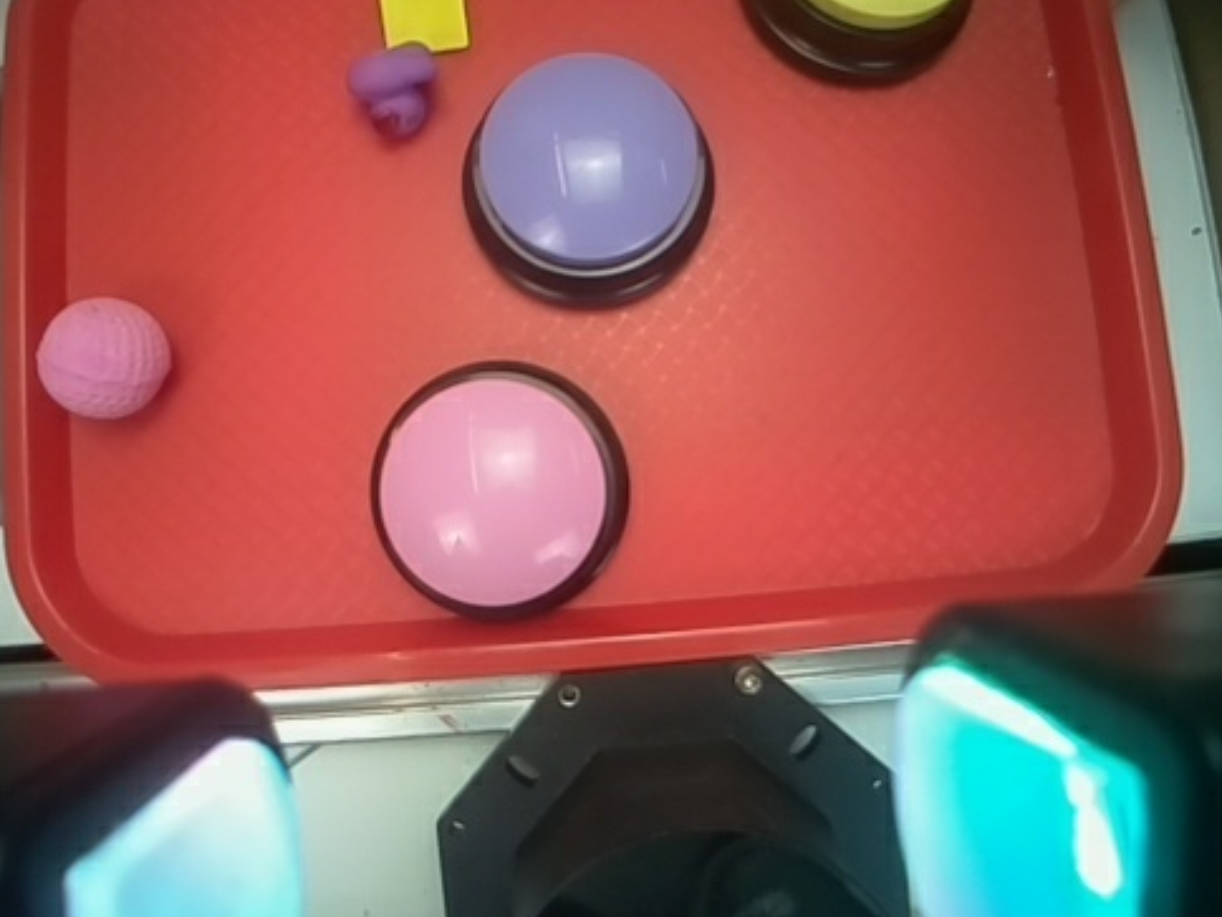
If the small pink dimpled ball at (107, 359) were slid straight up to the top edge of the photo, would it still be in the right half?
No
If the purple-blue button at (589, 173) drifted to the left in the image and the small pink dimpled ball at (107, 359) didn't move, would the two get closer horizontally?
Yes
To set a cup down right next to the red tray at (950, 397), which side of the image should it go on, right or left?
Right
